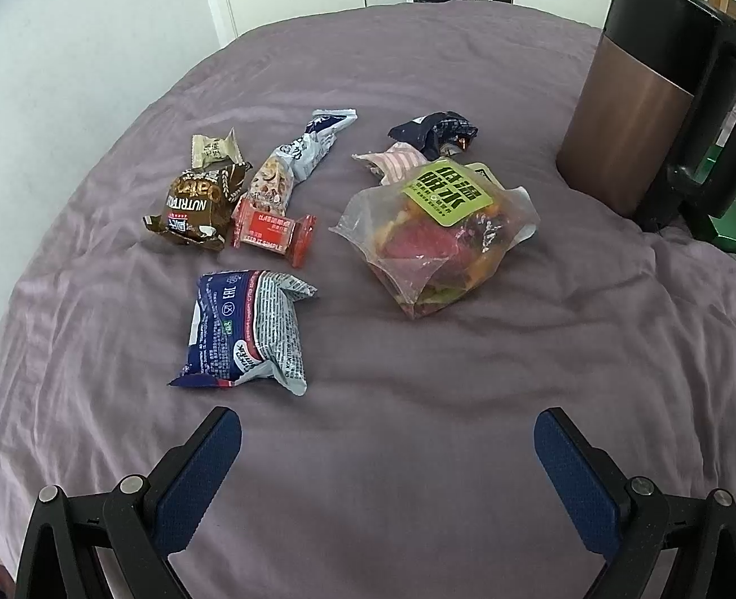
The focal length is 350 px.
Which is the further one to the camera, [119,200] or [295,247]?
[119,200]

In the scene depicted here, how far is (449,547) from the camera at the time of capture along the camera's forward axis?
12.0 cm

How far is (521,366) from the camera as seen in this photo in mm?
166

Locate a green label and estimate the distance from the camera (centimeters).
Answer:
[448, 193], 17.0 centimeters

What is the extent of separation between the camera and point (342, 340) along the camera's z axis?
0.188m

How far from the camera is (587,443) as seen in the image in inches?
2.93

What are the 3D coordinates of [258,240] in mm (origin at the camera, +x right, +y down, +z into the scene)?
(-76, -40, 229)

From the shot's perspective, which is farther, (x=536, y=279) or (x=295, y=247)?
(x=295, y=247)

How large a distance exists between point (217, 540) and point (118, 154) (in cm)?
48.6

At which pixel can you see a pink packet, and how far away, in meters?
[395,164], 0.248 meters

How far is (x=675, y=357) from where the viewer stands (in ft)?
0.495

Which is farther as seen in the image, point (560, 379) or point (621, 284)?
point (621, 284)

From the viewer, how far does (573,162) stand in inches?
9.81

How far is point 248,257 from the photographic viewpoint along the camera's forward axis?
0.234 metres

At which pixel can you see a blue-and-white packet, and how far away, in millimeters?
(246, 333), 166 millimeters

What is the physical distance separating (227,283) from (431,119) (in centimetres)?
20.7

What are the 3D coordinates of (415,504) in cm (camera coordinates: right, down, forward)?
(2.0, 9.0, 13.3)

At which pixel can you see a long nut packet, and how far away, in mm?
(294,166), 262 mm

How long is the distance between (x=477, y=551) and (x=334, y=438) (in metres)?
0.086

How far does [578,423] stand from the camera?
0.471 ft

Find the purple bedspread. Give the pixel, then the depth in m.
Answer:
(440, 494), 0.134 m

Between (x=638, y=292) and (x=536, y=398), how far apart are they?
0.116 m

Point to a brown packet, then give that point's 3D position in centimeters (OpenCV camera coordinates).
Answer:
[195,206], at (-13.0, -7.0, 23.2)
